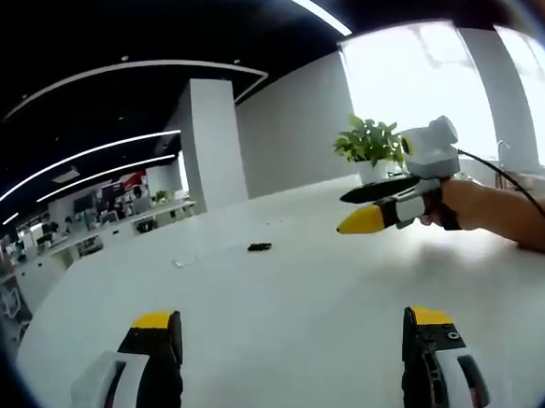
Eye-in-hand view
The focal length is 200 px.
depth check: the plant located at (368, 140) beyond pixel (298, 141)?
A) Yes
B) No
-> B
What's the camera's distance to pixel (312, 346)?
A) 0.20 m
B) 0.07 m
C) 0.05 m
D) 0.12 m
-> D
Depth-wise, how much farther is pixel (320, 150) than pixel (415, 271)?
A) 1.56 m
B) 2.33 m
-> B
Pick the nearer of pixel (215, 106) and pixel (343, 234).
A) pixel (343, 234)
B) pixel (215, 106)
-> A
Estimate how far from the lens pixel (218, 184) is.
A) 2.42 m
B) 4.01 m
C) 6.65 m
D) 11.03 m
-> A
